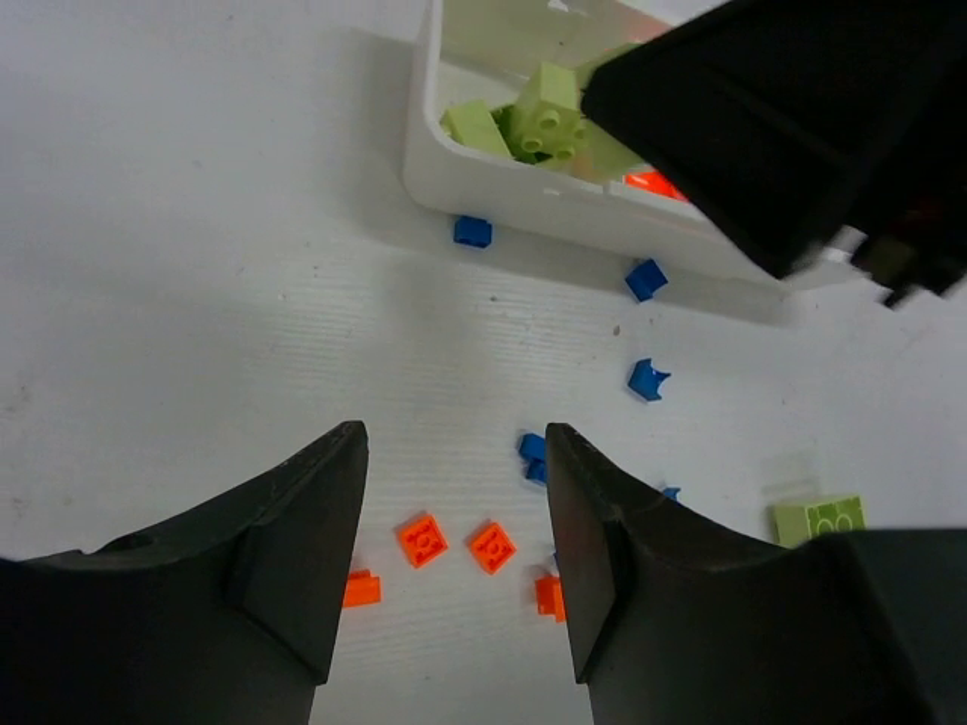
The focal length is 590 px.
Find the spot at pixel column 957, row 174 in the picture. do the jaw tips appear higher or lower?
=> lower
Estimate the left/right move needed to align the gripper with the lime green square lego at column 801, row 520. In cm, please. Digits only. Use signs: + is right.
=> 17.4
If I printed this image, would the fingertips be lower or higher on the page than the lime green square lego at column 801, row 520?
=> higher
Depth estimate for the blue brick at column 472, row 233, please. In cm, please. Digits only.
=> 27.1
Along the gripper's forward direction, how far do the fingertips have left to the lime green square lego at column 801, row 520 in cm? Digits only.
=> 5.3
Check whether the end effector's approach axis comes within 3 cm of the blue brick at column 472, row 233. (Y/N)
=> N
